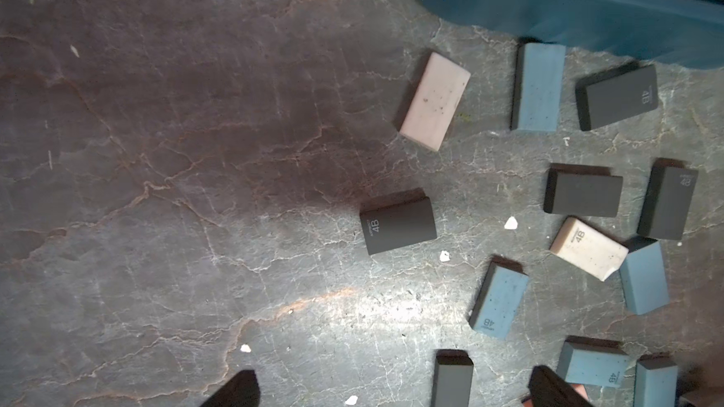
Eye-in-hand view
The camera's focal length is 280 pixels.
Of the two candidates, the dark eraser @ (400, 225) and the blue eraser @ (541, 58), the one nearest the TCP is the dark eraser.
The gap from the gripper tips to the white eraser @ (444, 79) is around 0.144 m.
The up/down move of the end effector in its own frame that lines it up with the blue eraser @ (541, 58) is 0.096 m up.
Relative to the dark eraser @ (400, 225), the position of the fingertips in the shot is lower.
